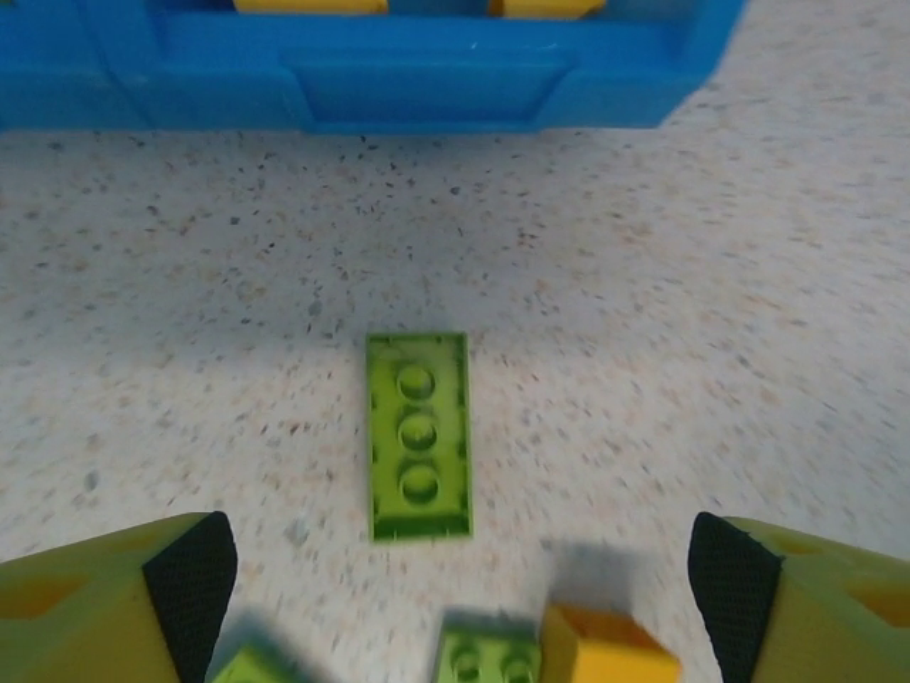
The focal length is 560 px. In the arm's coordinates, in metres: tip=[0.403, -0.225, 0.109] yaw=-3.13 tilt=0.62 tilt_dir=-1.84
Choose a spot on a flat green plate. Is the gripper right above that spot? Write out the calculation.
Flat green plate: at (417, 433)
Going straight down, the gripper lands at: (414, 483)
Gap right in the picture ~ 0.001 m
Gap up in the picture ~ 0.015 m
Picture right, in the arm's axes = (cos(yaw), sin(yaw)) = (cos(-3.13), sin(-3.13)) = (-1.000, -0.012)
Picture up, in the arm's axes = (-sin(yaw), cos(yaw)) = (0.012, -1.000)
Move = gap right * picture right + gap up * picture up = 0.001 * (-1.000, -0.012) + 0.015 * (0.012, -1.000) = (-0.001, -0.015) m
Target = tip + move = (0.403, -0.225) + (-0.001, -0.015) = (0.402, -0.240) m
Distance to move = sqrt((-0.001)**2 + (-0.015)**2) = 0.015 m
Lined up (within 0.02 m)? 0.015 < 0.02, so yes
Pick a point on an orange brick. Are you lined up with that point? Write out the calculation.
Orange brick: at (605, 648)
Going straight down, the gripper lands at: (414, 483)
Gap right in the picture ~ 0.052 m
Gap up in the picture ~ -0.045 m
Picture right, in the arm's axes = (cos(yaw), sin(yaw)) = (cos(-3.13), sin(-3.13)) = (-1.000, -0.012)
Picture up, in the arm's axes = (-sin(yaw), cos(yaw)) = (0.012, -1.000)
Move = gap right * picture right + gap up * picture up = 0.052 * (-1.000, -0.012) + (-0.045) * (0.012, -1.000) = (-0.053, 0.044) m
Target = tip + move = (0.403, -0.225) + (-0.053, 0.044) = (0.350, -0.181) m
Distance to move = sqrt((-0.053)**2 + 0.044**2) = 0.069 m
Lined up (within 0.02 m)? 0.069 >= 0.02, so no
